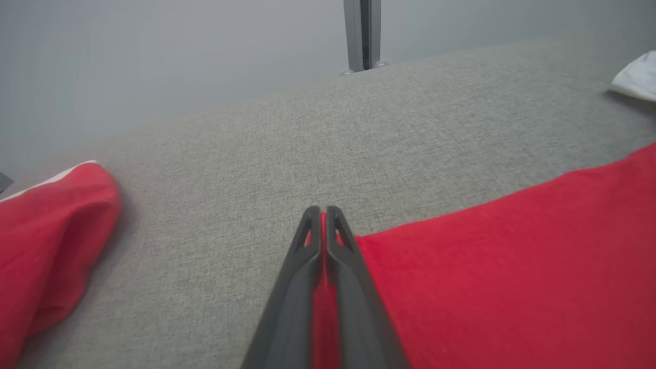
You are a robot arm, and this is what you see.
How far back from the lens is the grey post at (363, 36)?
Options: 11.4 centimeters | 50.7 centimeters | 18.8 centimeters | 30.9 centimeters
50.7 centimeters
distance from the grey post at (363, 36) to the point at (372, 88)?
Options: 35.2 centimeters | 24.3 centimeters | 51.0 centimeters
35.2 centimeters
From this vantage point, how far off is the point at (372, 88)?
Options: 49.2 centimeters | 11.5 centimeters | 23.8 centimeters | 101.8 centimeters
23.8 centimeters
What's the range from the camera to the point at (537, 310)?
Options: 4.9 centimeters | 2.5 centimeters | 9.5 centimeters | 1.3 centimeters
9.5 centimeters
